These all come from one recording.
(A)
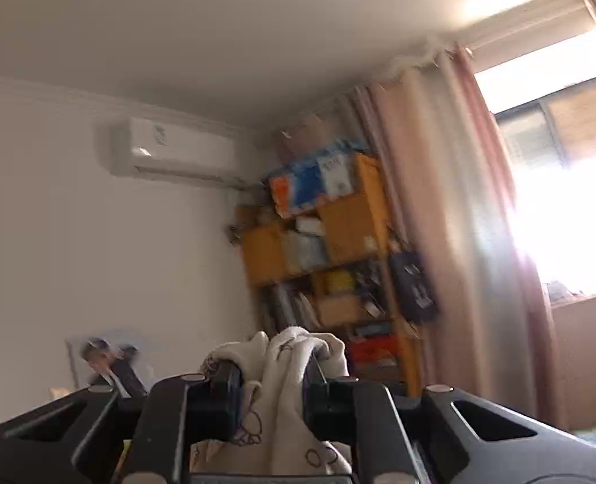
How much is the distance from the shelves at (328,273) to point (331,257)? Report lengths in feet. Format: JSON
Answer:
{"value_ft": 0.4}
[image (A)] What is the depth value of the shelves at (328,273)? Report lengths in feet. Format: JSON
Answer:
{"value_ft": 8.5}
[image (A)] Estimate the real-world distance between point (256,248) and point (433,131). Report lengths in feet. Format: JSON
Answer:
{"value_ft": 4.5}
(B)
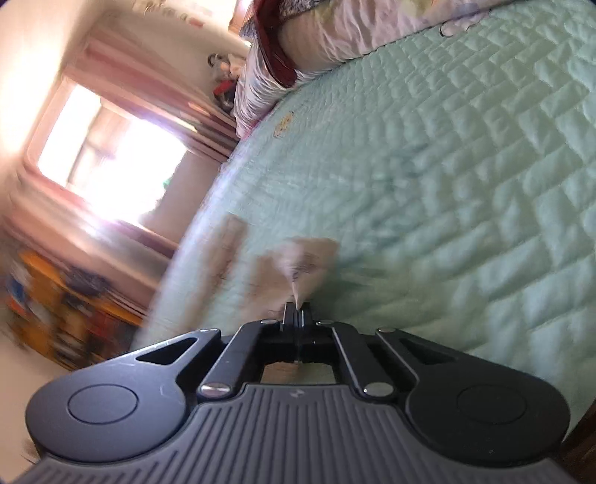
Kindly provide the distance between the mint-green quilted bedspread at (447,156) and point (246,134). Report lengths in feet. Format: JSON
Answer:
{"value_ft": 4.9}
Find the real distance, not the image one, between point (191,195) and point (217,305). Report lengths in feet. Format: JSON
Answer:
{"value_ft": 7.6}
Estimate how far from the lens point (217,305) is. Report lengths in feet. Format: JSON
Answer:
{"value_ft": 1.1}
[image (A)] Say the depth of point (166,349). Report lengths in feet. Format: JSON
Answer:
{"value_ft": 7.1}
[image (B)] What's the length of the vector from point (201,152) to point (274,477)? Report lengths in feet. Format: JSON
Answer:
{"value_ft": 8.4}
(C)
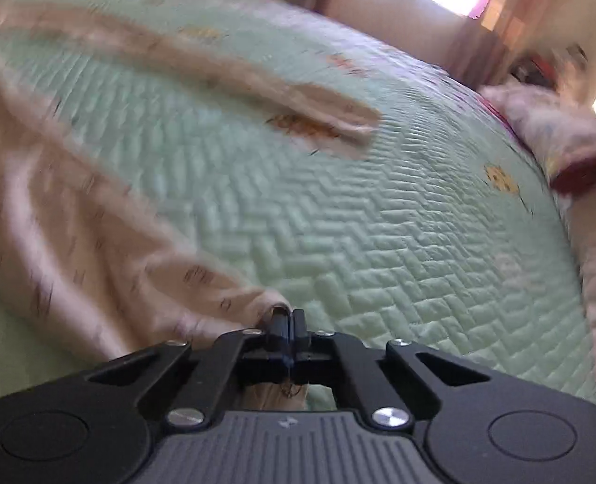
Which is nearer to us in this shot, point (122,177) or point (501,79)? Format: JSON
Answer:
{"value": "point (122,177)"}
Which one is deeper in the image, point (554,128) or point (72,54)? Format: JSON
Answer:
{"value": "point (554,128)"}
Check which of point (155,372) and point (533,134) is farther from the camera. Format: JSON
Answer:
{"value": "point (533,134)"}
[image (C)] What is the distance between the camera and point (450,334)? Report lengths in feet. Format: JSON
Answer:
{"value_ft": 0.7}
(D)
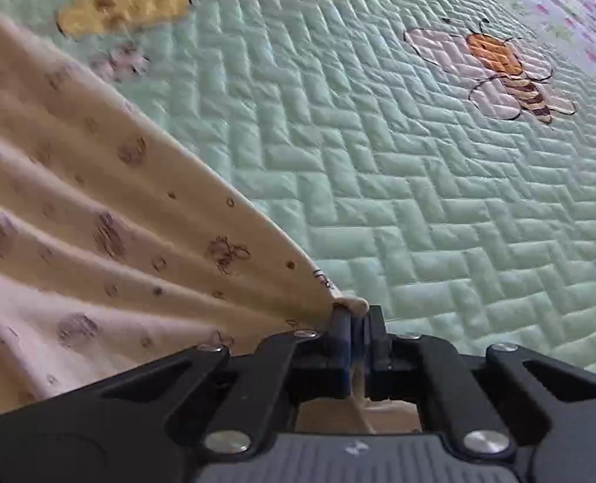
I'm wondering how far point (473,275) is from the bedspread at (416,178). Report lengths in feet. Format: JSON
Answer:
{"value_ft": 0.2}
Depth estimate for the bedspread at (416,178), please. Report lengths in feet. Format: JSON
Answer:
{"value_ft": 0.8}
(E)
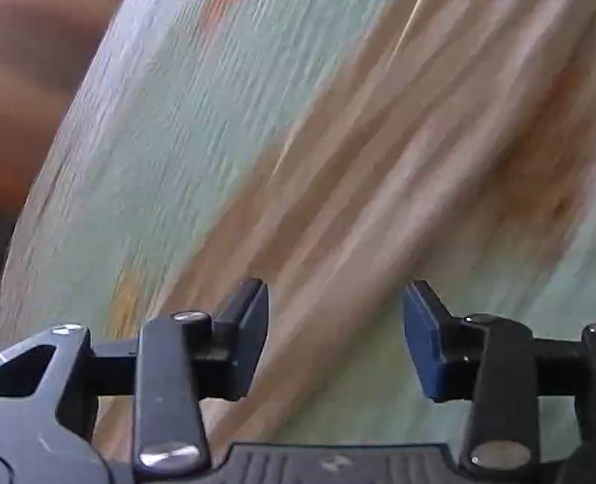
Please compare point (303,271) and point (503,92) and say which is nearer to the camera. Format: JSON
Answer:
{"value": "point (503,92)"}
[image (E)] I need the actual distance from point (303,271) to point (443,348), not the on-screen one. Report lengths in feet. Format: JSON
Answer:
{"value_ft": 0.5}
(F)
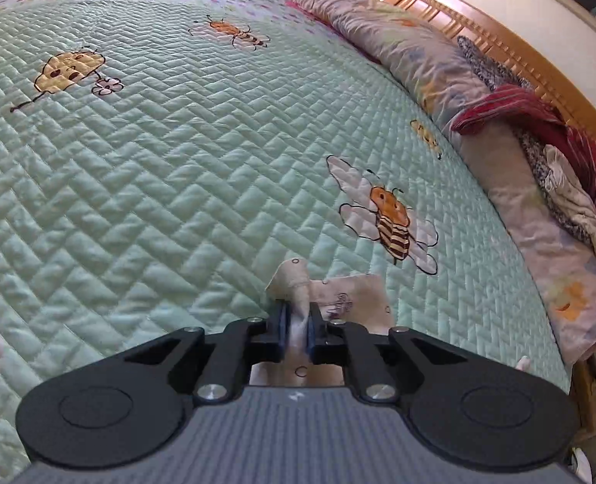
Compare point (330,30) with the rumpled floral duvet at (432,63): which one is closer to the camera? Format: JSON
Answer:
{"value": "rumpled floral duvet at (432,63)"}
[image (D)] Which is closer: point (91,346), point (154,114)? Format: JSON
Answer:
{"value": "point (91,346)"}
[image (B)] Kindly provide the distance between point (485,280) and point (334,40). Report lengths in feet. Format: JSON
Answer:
{"value_ft": 1.4}
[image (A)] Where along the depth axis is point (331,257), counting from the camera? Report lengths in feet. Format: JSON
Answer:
{"value_ft": 8.3}
